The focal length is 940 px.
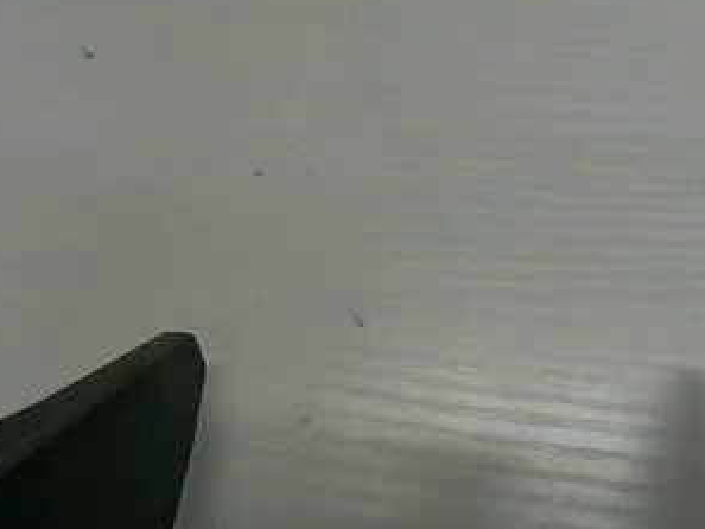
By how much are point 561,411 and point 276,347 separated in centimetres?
5.3

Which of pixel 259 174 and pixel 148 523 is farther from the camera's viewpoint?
pixel 259 174

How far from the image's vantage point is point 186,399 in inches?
5.89

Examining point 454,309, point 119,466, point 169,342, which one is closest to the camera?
point 119,466

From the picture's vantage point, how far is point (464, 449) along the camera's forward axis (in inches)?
6.57

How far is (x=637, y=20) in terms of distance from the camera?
7.28 inches

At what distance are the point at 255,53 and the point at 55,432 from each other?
10.2cm

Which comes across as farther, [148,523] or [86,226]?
[86,226]

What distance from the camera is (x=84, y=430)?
0.374 feet

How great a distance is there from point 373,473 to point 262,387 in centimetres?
2.5

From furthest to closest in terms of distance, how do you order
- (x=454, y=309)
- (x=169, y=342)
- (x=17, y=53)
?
(x=17, y=53)
(x=454, y=309)
(x=169, y=342)

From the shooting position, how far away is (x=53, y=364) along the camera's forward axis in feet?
0.585

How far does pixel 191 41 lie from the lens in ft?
0.631

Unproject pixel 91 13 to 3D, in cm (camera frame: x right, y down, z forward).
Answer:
(-5.2, -5.1, 19.6)

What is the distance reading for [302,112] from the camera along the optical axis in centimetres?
18.6

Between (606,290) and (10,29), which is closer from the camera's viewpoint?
(606,290)

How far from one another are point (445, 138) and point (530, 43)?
0.089 ft

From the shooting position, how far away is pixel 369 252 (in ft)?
0.583

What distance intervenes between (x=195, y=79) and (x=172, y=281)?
4.1 cm

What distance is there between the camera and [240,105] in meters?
0.188

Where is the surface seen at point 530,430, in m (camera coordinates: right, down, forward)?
(0.032, 0.030, 0.167)

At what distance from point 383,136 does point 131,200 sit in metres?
0.049

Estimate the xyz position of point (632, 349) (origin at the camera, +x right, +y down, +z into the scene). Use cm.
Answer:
(5.2, 1.6, 16.8)
